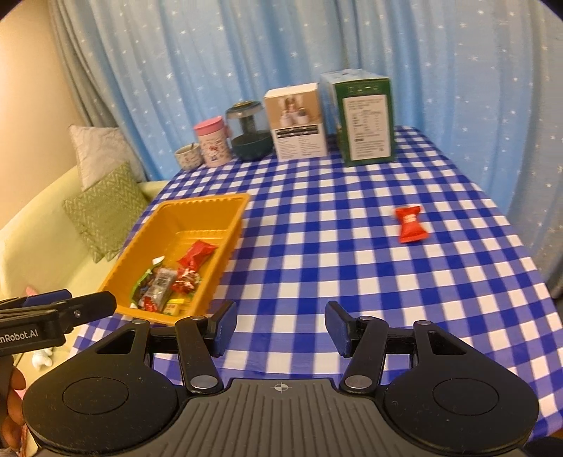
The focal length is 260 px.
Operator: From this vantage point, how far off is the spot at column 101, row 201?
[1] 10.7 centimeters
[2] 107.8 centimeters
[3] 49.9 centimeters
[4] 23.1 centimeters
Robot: 2
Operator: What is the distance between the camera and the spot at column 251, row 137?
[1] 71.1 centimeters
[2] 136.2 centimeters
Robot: 1
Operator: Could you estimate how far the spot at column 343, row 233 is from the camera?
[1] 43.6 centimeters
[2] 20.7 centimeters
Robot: 1
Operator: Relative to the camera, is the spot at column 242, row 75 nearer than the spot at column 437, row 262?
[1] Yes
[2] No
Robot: 2
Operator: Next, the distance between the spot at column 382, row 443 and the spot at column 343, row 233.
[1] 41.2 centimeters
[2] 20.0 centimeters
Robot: 1
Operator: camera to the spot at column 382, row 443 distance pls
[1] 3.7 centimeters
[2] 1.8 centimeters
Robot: 1
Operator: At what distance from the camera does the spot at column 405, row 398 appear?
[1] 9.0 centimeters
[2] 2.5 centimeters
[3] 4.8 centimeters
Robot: 3
